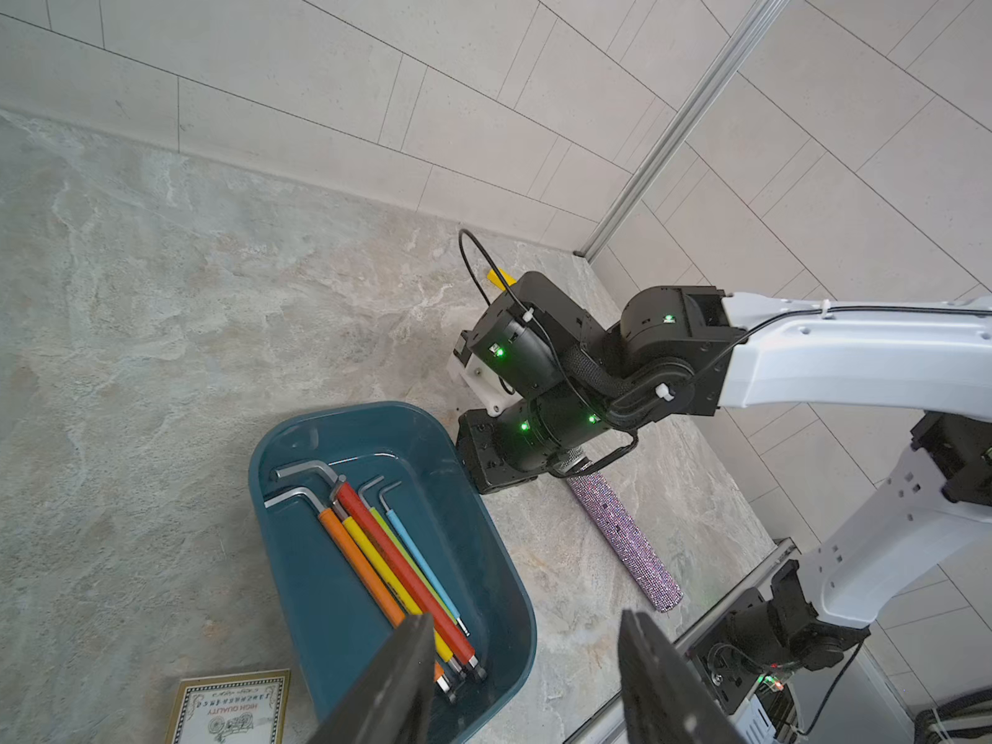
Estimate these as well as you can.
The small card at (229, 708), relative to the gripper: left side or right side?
left
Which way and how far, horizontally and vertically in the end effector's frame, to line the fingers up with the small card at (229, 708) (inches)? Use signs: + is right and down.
-7.0, 7.0
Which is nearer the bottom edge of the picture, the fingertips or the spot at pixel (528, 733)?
the spot at pixel (528, 733)
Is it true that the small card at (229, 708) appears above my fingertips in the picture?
no
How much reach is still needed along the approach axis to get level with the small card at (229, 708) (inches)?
2.9
